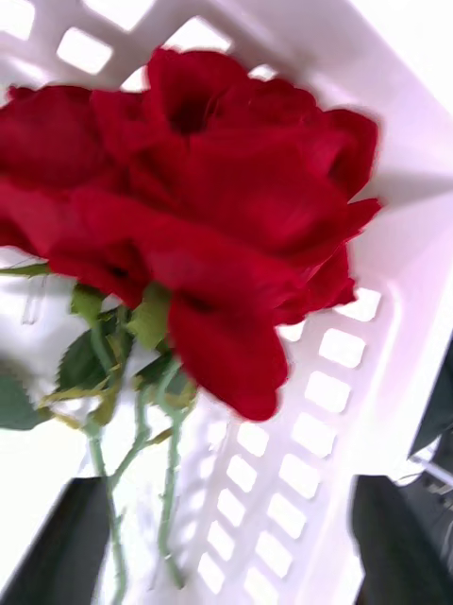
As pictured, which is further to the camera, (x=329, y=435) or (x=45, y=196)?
(x=329, y=435)

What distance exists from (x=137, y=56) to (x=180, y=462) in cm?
21.3

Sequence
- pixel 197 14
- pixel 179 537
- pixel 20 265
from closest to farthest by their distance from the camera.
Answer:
pixel 197 14 → pixel 20 265 → pixel 179 537

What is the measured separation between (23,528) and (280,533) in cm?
13.7

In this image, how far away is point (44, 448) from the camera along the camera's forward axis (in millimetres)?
185

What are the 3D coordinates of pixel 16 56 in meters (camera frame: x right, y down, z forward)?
(-0.074, -0.089, 0.132)

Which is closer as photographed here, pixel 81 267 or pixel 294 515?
pixel 81 267

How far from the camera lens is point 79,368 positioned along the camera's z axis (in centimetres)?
17.2

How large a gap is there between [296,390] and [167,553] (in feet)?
0.47

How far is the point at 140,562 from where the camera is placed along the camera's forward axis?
0.772 ft

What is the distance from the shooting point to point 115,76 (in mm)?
134

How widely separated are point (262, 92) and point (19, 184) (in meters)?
0.08

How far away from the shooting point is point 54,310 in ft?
0.57

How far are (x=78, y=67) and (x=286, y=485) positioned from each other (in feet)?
0.73

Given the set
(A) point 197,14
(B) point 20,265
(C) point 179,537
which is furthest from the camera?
(C) point 179,537

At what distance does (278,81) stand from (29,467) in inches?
7.90

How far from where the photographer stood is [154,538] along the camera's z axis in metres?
0.24

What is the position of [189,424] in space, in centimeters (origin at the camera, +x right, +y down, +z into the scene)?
(-2.0, 7.5, 23.0)

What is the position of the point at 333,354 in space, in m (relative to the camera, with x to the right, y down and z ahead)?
(0.059, 0.027, 0.194)

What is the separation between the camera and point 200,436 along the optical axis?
23.6 centimetres

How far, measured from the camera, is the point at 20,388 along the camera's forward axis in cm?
16.1

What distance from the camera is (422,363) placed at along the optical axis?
0.16m

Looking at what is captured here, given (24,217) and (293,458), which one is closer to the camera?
(24,217)
